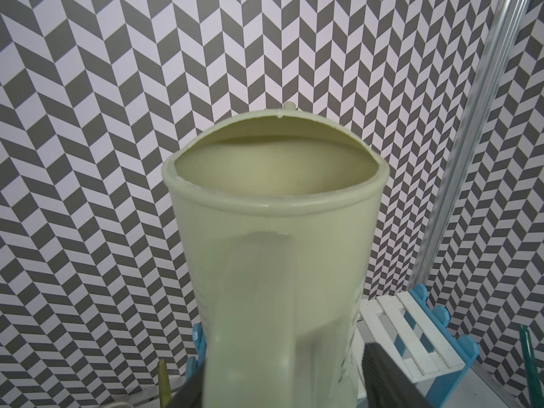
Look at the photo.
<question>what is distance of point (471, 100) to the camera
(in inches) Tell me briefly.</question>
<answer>I'd say 16.7 inches.</answer>
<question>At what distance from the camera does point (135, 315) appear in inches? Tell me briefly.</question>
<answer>That's 16.0 inches.</answer>
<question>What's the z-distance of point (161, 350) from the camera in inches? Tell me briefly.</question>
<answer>I'd estimate 18.0 inches.</answer>
